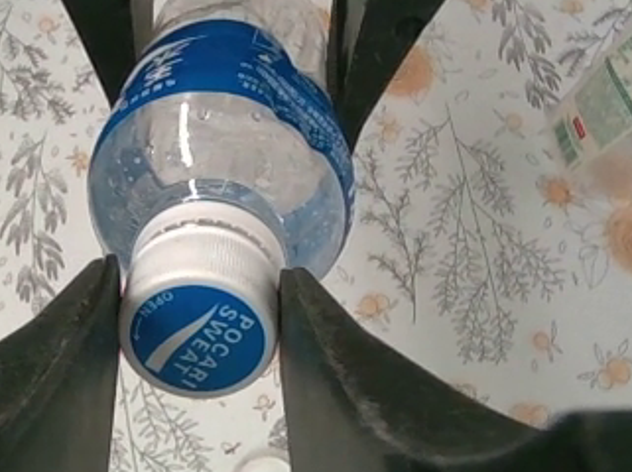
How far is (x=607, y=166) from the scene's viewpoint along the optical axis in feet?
1.451

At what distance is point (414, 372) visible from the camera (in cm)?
9.7

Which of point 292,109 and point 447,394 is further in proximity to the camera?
point 292,109

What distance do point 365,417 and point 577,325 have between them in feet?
1.286

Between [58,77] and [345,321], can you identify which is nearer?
[345,321]

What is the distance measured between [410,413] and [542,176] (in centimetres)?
41.4

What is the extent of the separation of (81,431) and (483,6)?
1.529 ft

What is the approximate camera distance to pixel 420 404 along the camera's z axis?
8.6 cm

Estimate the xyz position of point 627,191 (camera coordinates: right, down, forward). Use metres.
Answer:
(0.178, -0.027, 0.475)

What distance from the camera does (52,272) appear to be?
0.405m

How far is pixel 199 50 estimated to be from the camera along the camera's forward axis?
177mm

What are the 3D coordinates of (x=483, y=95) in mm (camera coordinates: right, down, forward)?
(101, -87, 486)

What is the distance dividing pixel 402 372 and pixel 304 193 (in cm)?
7.7

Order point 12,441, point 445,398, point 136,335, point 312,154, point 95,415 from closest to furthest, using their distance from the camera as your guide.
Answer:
1. point 12,441
2. point 445,398
3. point 95,415
4. point 136,335
5. point 312,154

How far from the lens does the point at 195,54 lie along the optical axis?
175 millimetres

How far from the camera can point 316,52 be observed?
225 mm

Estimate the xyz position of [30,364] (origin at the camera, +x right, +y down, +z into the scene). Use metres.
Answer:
(-0.034, 0.016, 0.091)

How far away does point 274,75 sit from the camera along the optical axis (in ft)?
0.582

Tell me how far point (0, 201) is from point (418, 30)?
0.293 m

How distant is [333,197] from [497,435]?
0.101 metres

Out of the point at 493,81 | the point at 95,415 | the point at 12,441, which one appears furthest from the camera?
the point at 493,81

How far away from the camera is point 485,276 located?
447 millimetres

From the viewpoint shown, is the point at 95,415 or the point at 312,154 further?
the point at 312,154
